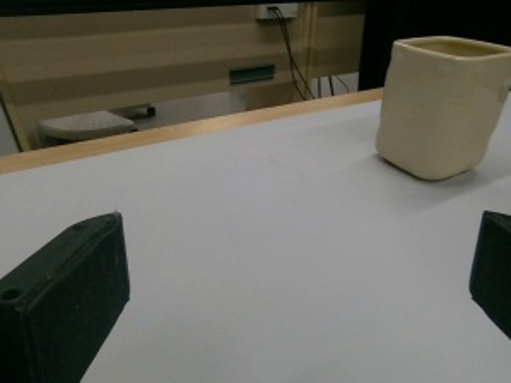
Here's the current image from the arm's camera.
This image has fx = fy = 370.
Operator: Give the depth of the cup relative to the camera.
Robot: 28 cm.
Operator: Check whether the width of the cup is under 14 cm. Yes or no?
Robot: Yes.
